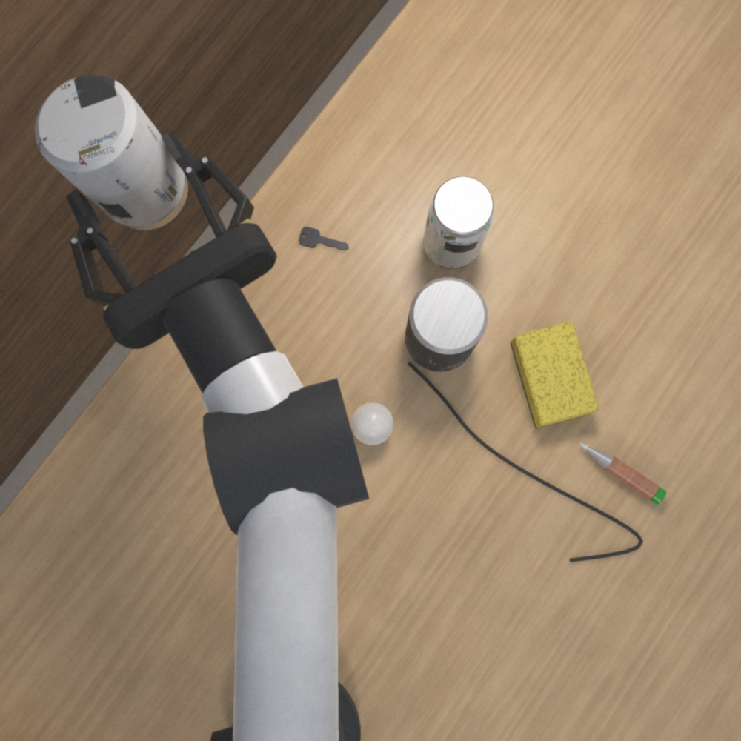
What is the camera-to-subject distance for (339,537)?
0.861 meters

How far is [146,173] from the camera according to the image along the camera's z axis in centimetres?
67.5

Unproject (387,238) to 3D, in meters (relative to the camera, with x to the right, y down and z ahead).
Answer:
(0.018, -0.143, 0.912)

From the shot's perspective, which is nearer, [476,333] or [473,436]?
[476,333]

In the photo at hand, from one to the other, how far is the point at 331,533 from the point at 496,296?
0.393 metres

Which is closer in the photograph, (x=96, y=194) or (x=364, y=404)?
(x=96, y=194)

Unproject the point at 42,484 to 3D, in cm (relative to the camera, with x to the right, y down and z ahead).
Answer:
(-33.8, 11.8, 86.9)

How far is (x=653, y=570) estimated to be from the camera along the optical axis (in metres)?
0.856

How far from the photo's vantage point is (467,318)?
0.785 metres

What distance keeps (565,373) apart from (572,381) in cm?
1.1

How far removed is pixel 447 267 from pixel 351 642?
40.0 centimetres

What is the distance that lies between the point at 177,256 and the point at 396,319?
0.764 metres

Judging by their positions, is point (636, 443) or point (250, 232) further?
point (636, 443)

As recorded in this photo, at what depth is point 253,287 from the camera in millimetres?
903

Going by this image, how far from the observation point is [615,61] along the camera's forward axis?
3.102 feet

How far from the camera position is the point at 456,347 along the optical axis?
78.1 cm

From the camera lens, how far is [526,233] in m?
0.913

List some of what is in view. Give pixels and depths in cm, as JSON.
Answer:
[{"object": "can", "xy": [445, 324], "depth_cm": 78.4}, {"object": "marker", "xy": [627, 476], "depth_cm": 85.4}]
